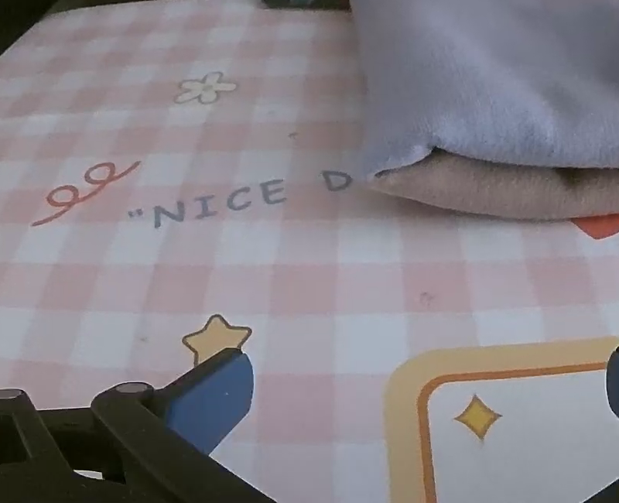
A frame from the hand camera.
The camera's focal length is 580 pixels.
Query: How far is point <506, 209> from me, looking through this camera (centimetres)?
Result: 23.1 centimetres
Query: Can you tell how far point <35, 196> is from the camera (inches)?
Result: 11.0 inches
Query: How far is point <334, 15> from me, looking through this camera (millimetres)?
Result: 399 millimetres
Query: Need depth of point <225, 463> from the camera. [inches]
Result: 7.0 inches
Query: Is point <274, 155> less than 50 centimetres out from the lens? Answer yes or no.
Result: Yes
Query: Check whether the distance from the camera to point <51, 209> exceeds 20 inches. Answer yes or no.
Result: No
